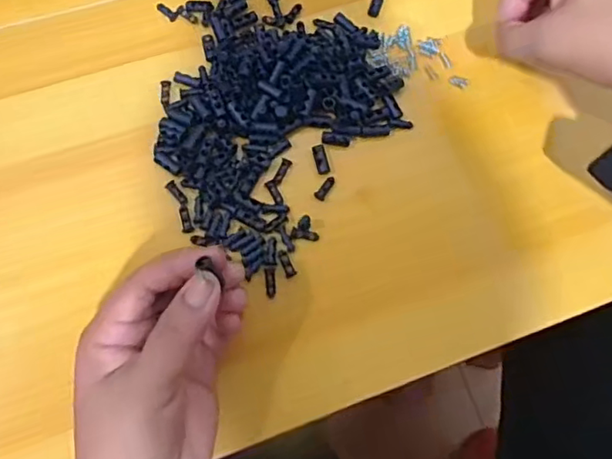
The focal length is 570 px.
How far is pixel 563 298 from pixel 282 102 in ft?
0.697

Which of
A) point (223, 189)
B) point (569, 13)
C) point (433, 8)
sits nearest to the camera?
point (569, 13)

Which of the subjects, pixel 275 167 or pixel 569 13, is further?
pixel 275 167

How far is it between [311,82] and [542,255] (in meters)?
0.183

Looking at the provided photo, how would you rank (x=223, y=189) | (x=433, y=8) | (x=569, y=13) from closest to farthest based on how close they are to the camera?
(x=569, y=13), (x=223, y=189), (x=433, y=8)

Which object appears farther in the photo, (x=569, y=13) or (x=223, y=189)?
(x=223, y=189)

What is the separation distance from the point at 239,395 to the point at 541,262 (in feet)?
0.661

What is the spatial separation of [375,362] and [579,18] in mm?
217

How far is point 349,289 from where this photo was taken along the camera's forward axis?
1.156ft

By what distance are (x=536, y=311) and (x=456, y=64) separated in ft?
0.547

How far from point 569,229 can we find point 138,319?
268 millimetres

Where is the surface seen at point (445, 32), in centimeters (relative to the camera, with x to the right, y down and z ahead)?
(9.9, -14.0, 39.2)

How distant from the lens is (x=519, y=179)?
37.6 cm

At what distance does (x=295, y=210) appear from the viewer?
1.163 ft

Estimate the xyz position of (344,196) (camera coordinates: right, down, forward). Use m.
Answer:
(0.023, -0.022, 0.362)

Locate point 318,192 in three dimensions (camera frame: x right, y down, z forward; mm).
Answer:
(7, -25, 359)

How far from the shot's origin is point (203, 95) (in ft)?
1.163

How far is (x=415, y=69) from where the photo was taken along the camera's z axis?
0.383 metres

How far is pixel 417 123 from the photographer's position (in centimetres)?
37.5

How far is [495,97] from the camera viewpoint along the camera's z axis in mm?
383

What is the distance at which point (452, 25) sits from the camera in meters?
0.394

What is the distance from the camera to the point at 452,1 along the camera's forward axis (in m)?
0.400

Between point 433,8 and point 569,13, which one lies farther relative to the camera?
point 433,8
